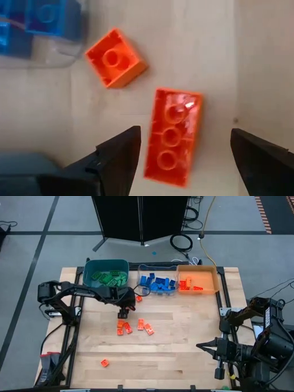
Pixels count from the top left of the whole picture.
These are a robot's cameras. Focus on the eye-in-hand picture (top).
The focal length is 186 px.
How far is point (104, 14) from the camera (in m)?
0.158
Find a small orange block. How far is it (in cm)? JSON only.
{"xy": [116, 58], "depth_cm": 13.8}
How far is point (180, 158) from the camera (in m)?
0.128
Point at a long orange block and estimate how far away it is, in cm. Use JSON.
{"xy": [172, 136], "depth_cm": 13.0}
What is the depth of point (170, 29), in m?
0.147
